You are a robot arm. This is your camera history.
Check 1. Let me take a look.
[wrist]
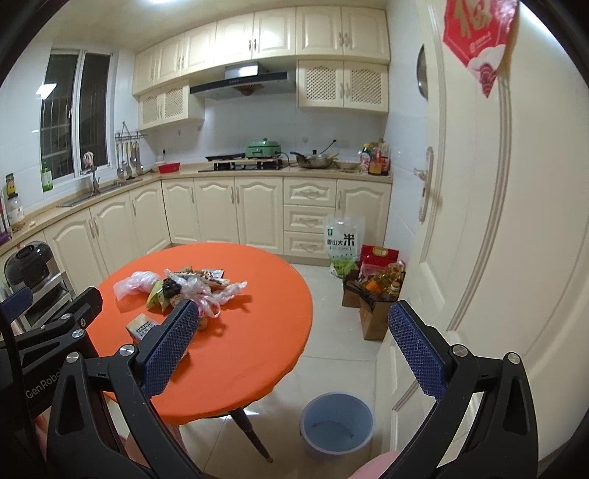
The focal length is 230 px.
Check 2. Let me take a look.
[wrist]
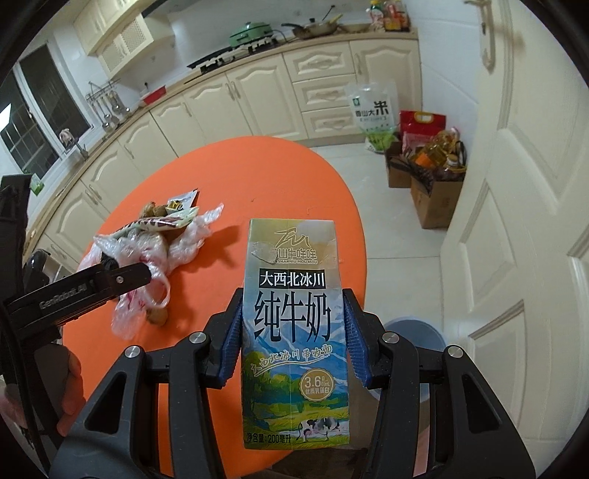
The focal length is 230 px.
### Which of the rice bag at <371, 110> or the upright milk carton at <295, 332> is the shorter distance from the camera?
the upright milk carton

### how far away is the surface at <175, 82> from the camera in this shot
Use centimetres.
approximately 160.3 cm

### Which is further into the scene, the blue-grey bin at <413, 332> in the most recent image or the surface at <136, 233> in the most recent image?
the blue-grey bin at <413, 332> in the most recent image

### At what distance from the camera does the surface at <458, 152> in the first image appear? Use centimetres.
approximately 39.9 cm

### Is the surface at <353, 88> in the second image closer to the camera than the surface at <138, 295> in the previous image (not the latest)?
no

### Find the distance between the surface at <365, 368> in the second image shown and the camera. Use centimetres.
approximately 6.8 cm

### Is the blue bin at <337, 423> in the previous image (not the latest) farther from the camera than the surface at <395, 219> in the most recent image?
no

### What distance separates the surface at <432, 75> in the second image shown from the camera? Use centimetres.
approximately 79.3 cm

